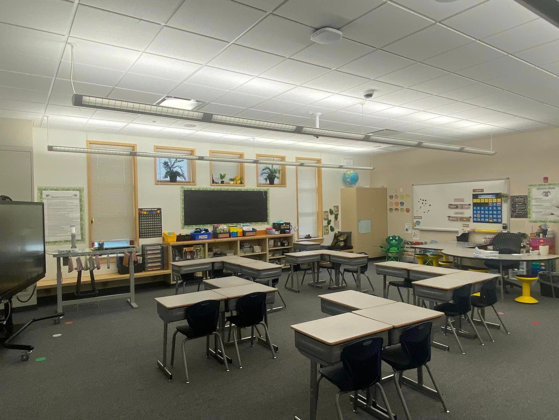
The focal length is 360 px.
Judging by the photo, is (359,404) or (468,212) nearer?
(359,404)

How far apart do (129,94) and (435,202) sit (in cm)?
802

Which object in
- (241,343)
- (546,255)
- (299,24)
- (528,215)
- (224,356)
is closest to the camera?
(299,24)

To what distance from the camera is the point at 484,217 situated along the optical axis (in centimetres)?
865

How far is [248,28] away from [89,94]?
2838mm

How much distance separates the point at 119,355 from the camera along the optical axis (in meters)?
4.25

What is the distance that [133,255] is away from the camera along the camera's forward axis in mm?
6516

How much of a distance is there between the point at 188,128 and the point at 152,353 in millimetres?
4166

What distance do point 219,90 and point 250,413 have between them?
12.2ft

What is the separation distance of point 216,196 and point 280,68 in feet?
16.7

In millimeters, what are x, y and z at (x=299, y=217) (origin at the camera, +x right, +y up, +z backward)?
(554, -218, -10195)

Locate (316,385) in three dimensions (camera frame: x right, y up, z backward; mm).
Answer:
(277, -1301, -2707)

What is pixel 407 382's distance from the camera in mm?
3430

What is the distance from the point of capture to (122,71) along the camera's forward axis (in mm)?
4004

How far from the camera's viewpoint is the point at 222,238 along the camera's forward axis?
27.2 feet

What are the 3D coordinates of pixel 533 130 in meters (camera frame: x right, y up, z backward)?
(5.31, 1.66, -7.61)

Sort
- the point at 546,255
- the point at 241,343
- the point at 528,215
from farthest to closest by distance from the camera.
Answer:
1. the point at 528,215
2. the point at 546,255
3. the point at 241,343

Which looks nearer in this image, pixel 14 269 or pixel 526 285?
pixel 14 269

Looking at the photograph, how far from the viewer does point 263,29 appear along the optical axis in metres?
3.11

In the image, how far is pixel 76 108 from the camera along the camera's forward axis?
545 centimetres

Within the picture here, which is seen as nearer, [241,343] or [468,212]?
[241,343]

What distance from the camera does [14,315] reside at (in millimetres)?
5891

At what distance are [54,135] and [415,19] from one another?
672 centimetres
